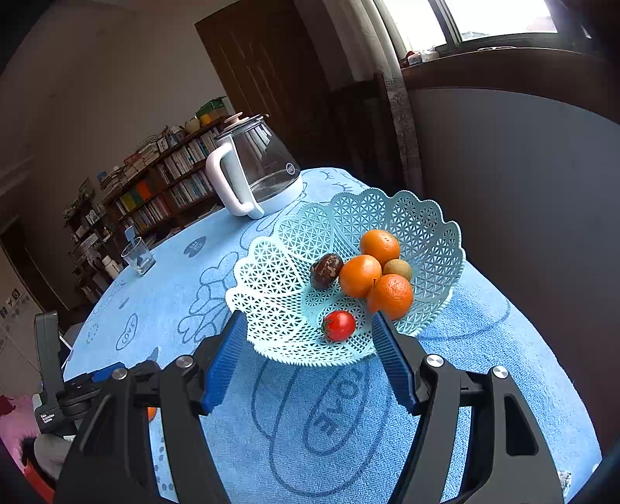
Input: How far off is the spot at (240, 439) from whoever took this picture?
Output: 14.5 cm.
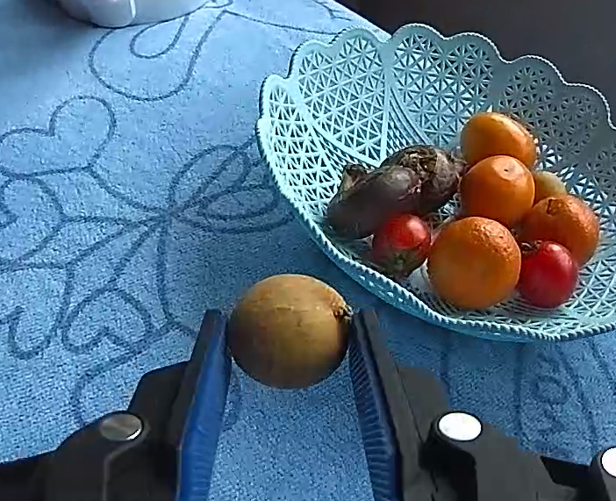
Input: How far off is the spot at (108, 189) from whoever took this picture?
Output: 25.1 cm.
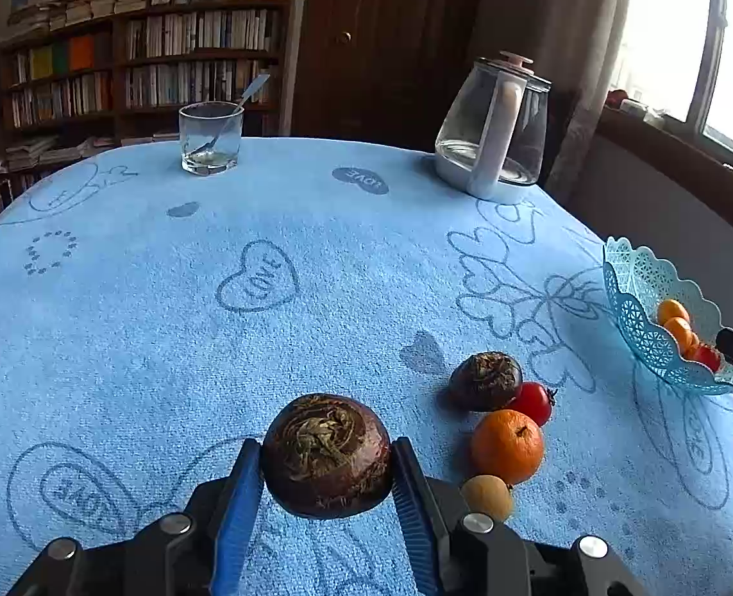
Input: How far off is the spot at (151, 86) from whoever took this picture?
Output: 151.8 cm.
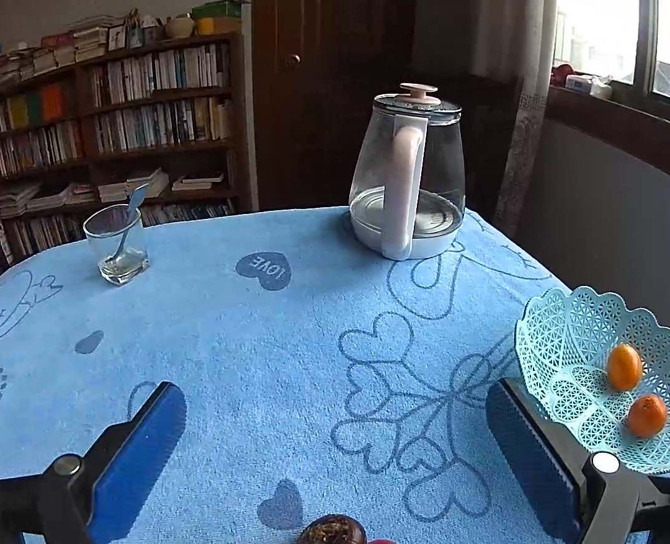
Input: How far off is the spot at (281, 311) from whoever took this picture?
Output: 37.8 cm.
